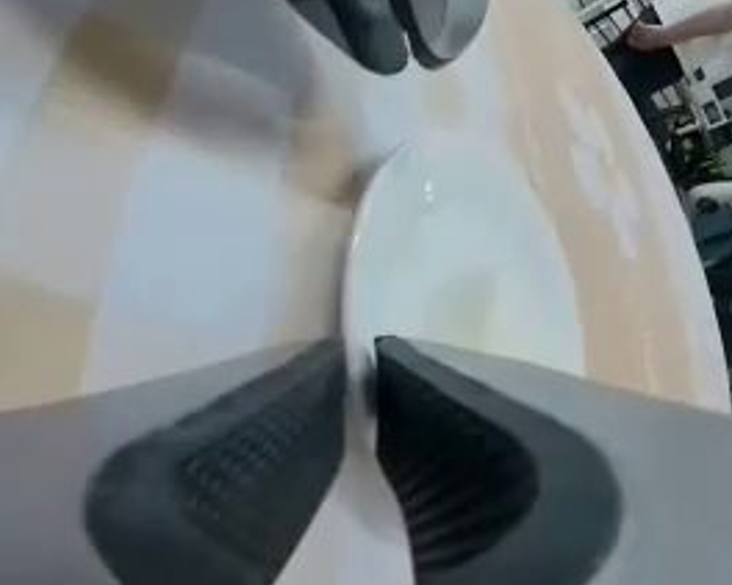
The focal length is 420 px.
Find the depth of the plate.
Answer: 161 millimetres.
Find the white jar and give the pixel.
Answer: I can't answer that: there isn't a white jar in the photo.
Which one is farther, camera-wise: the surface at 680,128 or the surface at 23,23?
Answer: The surface at 680,128 is the farther one.
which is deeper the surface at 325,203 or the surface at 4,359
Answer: the surface at 325,203
